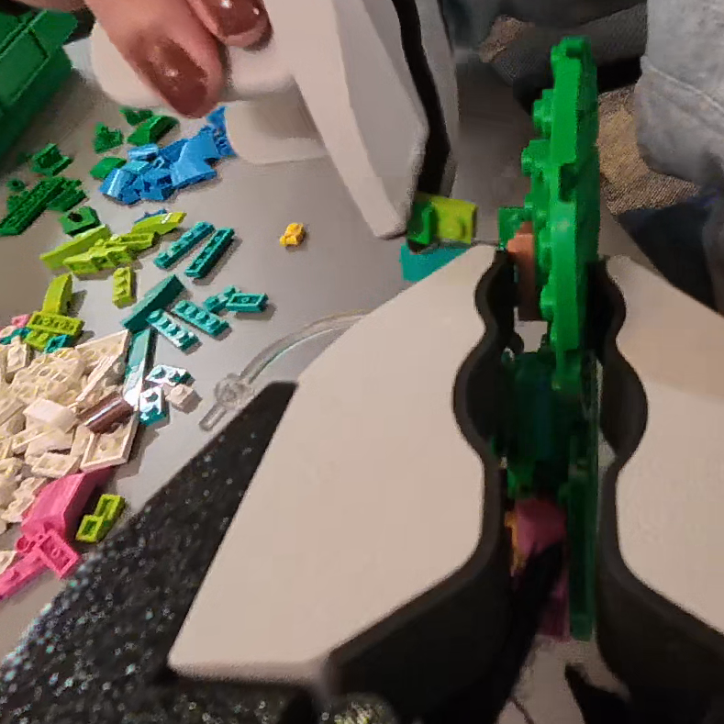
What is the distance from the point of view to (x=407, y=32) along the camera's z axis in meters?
0.162

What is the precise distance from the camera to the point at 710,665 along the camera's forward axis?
0.204 ft

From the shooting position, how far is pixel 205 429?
0.300m

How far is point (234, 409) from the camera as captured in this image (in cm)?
30.2

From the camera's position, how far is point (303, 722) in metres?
0.067
